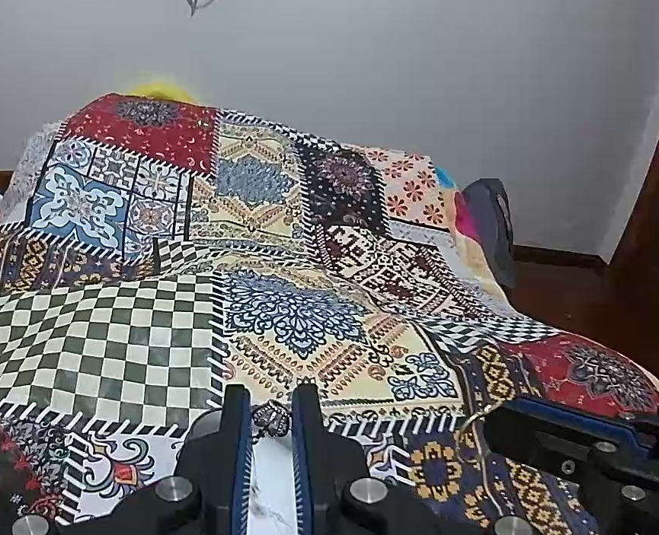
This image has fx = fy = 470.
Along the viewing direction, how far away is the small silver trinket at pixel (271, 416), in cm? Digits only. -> 28.3
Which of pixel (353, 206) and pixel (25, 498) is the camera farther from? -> pixel (353, 206)
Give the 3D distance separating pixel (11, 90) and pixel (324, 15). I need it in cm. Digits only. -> 103.2
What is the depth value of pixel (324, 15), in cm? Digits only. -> 130.8
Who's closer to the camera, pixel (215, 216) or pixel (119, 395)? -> pixel (119, 395)
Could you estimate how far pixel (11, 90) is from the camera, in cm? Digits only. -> 117.0
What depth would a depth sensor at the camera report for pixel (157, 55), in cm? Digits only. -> 126.3
